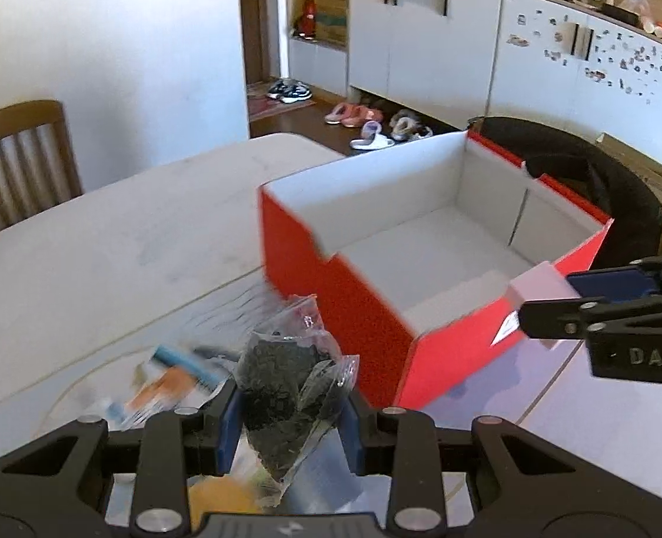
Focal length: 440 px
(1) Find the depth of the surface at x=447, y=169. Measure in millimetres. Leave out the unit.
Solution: 526
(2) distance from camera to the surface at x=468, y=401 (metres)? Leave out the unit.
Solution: 0.353
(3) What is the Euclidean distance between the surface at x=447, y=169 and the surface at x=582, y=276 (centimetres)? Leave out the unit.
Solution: 33.4
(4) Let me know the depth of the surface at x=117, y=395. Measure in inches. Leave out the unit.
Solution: 13.3
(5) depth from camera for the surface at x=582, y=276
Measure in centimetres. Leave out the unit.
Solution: 21.6
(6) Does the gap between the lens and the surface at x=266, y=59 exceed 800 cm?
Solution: no
